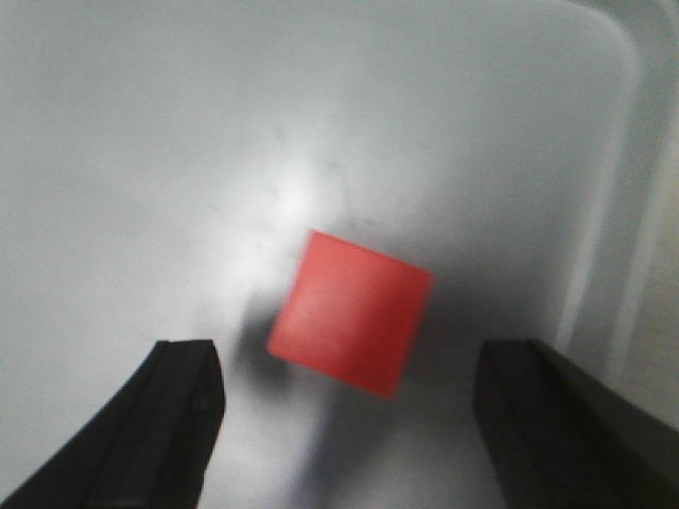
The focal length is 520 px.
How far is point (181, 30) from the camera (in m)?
0.192
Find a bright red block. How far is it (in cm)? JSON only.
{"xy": [350, 317], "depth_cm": 14.0}
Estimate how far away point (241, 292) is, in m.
0.187
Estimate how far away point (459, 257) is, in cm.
18.0
